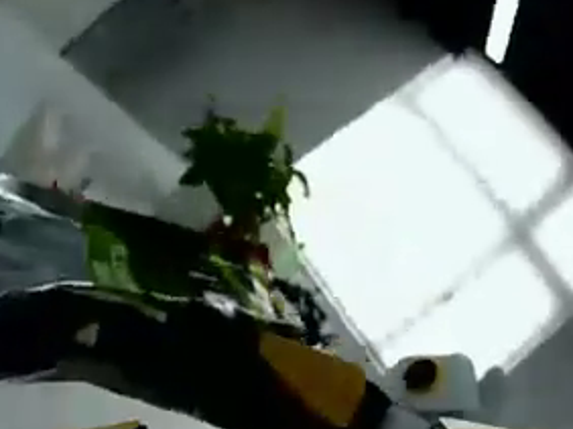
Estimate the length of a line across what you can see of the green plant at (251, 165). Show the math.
Physical size ≈ 31.5 cm
Opposite edges: (205, 117), (288, 204)
Apparent size = √((288 − 205)² + (204 − 117)²) = 120 px
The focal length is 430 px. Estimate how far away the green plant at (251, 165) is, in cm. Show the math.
Distance from the camera = focal length × physical size ÷ apparent size = 430 × 31.5 ÷ 120 = 112.9 cm
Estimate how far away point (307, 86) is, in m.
2.649
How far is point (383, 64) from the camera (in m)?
2.592
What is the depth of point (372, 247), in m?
2.392
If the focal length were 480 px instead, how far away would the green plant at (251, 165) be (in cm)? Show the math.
Distance from the camera = focal length × physical size ÷ apparent size = 480 × 31.5 ÷ 120 = 126.0 cm
